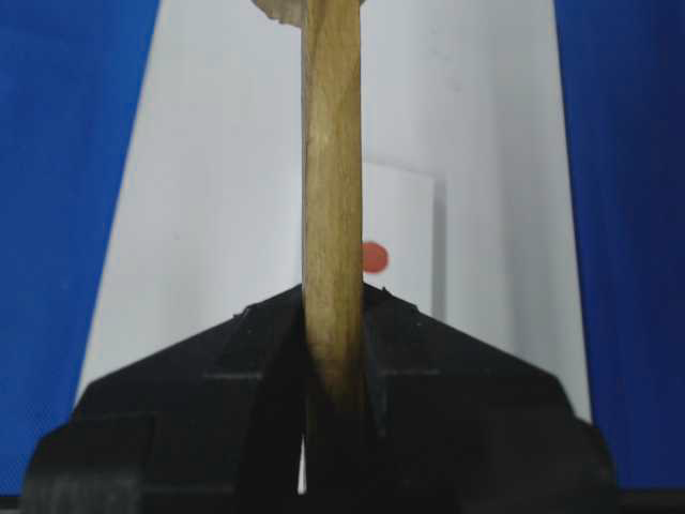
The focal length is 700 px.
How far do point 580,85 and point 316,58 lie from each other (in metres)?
0.324

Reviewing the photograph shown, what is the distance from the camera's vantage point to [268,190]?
34.9 centimetres

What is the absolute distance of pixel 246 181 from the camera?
34.8cm

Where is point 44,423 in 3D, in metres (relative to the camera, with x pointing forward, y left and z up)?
(0.288, 0.122, -0.065)

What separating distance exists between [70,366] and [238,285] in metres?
0.081

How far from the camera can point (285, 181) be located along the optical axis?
352mm

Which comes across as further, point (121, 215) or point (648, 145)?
point (648, 145)

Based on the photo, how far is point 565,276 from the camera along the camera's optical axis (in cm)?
36.6

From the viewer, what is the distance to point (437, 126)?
0.384 m

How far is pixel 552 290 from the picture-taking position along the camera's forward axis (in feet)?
1.185

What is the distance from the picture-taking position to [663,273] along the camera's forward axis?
38.1cm

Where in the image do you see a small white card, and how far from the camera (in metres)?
[407, 246], 0.335 metres

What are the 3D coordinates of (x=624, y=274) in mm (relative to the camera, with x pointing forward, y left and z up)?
(376, -155, -4)

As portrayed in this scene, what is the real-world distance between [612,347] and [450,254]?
9.7cm

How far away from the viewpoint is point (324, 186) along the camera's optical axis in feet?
0.426

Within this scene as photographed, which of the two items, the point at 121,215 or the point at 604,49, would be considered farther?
the point at 604,49

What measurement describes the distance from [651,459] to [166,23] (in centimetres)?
33.5

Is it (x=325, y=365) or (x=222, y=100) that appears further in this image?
(x=222, y=100)

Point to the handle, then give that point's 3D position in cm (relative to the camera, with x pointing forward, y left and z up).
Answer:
(331, 203), at (12.9, 0.1, 1.2)
